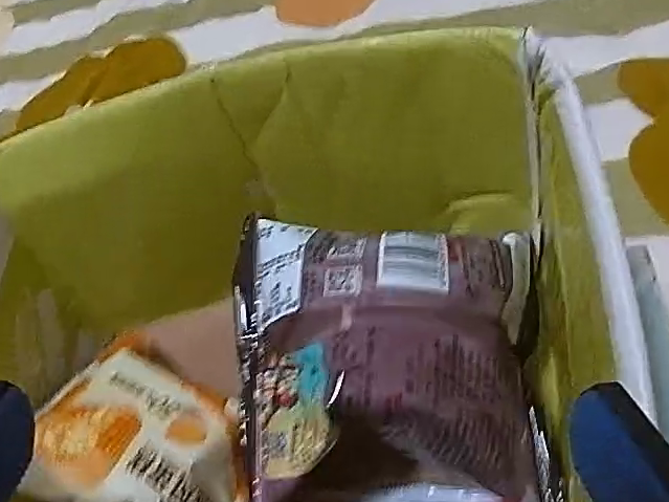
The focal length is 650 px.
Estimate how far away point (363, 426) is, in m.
0.18
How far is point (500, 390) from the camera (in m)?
0.19
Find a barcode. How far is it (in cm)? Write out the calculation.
Location: (408, 260)
Opposite edges: (378, 259), (447, 265)
Span in the image = √((447 − 378)² + (265 − 259)²) = 69 px
Physical span ≈ 2.3 cm
Depth = focal length × physical span / span in the image = 650 × 2.3 / 69 = 21.7 cm
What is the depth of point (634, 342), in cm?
12.5
